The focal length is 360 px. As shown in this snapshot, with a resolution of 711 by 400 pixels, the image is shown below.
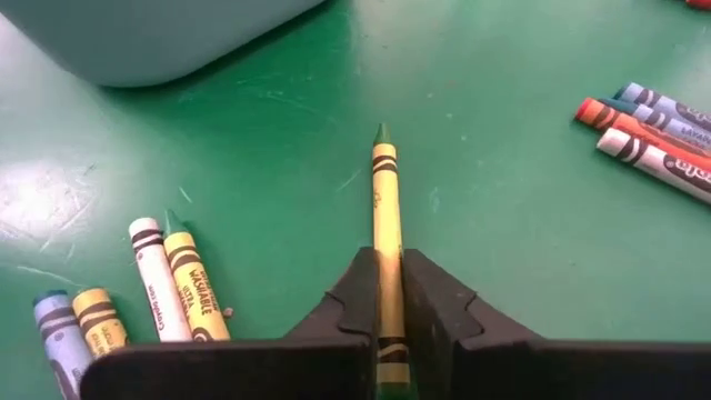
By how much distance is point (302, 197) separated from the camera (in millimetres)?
126

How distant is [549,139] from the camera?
0.452ft

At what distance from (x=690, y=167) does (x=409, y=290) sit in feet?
0.37

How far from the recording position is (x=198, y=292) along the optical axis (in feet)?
0.33

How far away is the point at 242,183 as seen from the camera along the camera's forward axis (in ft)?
0.42

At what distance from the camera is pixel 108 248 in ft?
0.38

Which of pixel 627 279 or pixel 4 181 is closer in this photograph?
pixel 627 279

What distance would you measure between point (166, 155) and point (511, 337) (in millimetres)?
132

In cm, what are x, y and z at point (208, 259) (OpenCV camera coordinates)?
(-4.8, 1.8, 11.4)

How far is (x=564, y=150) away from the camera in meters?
0.14

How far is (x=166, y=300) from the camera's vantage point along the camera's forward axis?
0.10m

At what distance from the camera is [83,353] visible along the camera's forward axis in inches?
3.67

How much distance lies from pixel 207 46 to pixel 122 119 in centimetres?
4.6

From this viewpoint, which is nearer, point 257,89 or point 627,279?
point 627,279

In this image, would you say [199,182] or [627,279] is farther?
[199,182]

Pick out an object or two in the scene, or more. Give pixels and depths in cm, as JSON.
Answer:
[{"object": "yellow-green crayon", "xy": [382, 190], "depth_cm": 11.6}]

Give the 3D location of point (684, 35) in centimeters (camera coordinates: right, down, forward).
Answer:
(15.5, -8.0, 17.0)

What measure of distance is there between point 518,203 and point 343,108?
0.251ft
